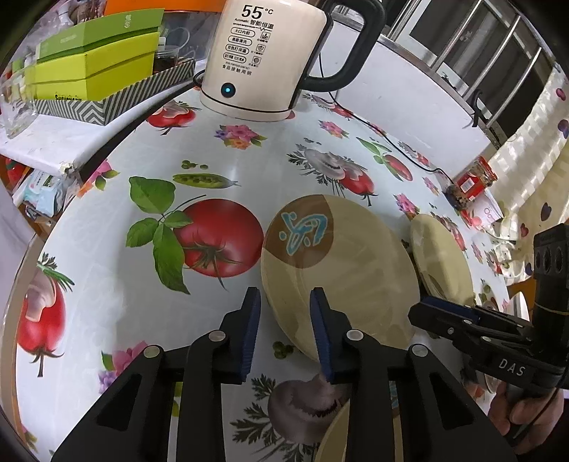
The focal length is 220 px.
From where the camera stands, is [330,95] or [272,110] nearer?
[272,110]

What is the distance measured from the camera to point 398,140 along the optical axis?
442mm

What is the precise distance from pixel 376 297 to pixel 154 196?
0.198 metres

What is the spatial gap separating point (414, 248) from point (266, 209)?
15.7 cm

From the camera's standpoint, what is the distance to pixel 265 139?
241 mm

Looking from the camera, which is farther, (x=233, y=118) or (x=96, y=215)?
(x=233, y=118)

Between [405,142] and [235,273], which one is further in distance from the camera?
[405,142]

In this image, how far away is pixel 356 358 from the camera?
6.7cm

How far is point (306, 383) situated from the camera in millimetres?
121

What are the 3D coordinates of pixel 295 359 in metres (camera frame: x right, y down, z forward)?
(0.008, 0.079, 0.127)

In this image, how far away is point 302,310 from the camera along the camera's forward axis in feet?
0.436

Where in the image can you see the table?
(231, 160)

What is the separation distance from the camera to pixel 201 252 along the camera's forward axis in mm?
145

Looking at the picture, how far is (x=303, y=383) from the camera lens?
12.0 cm

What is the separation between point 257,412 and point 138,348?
81mm

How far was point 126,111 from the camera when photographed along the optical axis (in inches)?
7.84

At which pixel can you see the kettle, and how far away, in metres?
(263, 60), 0.190 metres

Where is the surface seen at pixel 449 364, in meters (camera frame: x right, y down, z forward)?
(0.187, 0.141, 0.161)

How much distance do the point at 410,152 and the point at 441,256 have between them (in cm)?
32.3
